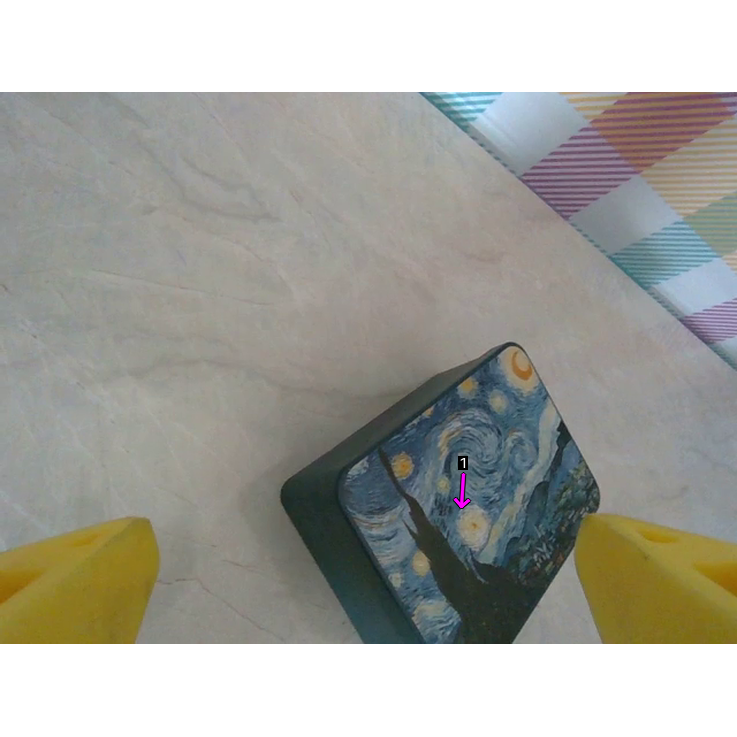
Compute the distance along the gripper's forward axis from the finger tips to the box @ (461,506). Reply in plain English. Approximately 11.5 centimetres.
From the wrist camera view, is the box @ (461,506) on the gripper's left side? No.
